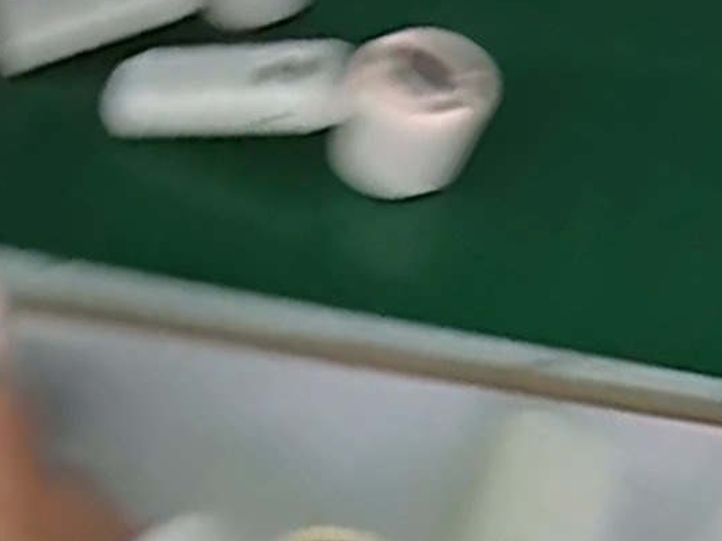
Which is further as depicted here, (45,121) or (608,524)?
(45,121)

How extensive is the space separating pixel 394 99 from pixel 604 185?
130mm

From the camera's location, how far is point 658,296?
542 mm

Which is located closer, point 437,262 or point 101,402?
point 101,402

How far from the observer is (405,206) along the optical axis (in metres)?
0.509

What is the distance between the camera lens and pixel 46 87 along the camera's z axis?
548mm

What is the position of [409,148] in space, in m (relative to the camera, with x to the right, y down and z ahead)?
(0.021, -0.055, 0.472)

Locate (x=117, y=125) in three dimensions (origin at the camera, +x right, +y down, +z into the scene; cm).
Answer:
(-11.4, -6.8, 48.3)

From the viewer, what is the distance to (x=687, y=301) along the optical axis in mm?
543

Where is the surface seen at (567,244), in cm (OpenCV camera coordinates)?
(10.2, -1.3, 53.1)

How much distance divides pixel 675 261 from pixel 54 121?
13.23 inches

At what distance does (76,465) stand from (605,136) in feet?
0.989

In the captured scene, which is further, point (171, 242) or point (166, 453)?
point (171, 242)

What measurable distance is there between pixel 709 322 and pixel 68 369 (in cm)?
32.6

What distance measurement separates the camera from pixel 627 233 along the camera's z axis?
536 mm

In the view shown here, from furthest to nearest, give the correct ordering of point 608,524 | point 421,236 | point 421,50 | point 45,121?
point 45,121, point 421,236, point 421,50, point 608,524

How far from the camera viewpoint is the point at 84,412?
382 mm

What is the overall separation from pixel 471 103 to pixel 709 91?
0.143m

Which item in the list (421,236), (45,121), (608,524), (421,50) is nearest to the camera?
(608,524)

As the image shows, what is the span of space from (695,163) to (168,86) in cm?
26.1

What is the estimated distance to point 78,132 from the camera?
57.6 centimetres

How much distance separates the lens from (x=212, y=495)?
1.245 feet

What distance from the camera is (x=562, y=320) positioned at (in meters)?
0.537
